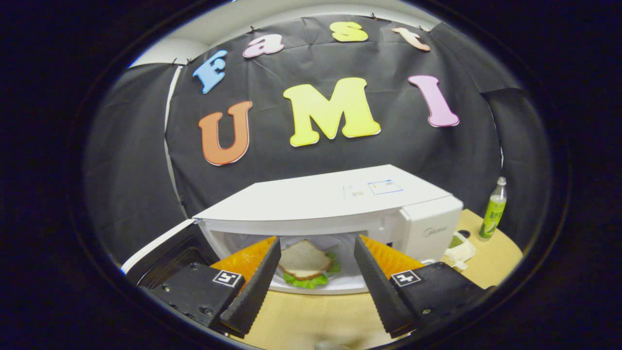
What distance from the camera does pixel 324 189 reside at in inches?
11.50

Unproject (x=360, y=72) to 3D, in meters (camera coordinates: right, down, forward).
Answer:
(0.208, -0.526, 0.493)

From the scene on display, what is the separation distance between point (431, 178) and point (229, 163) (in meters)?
0.883

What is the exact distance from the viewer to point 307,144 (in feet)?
1.918

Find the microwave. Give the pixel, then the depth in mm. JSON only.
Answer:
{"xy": [330, 206], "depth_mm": 200}

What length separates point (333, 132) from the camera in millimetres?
563

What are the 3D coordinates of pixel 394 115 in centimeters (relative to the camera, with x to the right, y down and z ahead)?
(32.4, -28.4, 49.8)

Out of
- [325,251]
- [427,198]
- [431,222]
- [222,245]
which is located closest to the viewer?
[431,222]

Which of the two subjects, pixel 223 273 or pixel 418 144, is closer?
pixel 223 273

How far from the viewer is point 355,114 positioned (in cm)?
53.6

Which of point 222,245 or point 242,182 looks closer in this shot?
point 222,245

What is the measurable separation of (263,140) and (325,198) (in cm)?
47.9

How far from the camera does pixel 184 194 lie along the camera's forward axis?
0.722 metres

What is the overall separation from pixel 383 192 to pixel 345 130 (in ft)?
1.345

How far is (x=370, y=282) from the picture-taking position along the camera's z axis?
8.4cm

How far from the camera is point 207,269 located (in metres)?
0.065

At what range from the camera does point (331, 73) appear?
519 mm

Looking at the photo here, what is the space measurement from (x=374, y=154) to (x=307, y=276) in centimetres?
50.0
